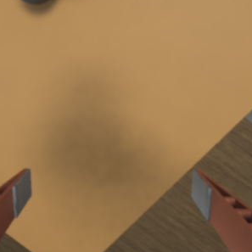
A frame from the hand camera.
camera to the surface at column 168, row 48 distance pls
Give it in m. 0.245
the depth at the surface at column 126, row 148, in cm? 30.8
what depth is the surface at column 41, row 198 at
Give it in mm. 370
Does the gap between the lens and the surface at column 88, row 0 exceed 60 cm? No.
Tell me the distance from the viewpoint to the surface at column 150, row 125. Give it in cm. 28.9
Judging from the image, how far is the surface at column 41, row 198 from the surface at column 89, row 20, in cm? 31.8
